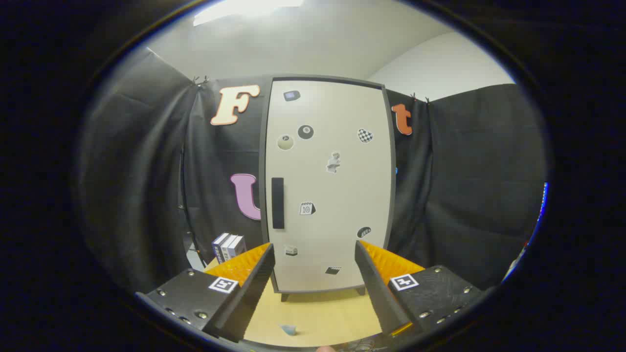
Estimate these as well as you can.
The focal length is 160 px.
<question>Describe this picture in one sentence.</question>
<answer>A wide-angle view shows a two-fingered gripper in front of a closed white cabinet door dotted with stickers, with black curtains and large colourful letters on either side.</answer>
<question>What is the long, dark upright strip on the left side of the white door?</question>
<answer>A door handle</answer>
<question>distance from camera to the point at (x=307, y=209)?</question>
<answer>41.9cm</answer>
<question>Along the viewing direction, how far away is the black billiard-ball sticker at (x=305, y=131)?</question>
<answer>40.6cm</answer>
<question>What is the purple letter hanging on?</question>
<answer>The black curtain</answer>
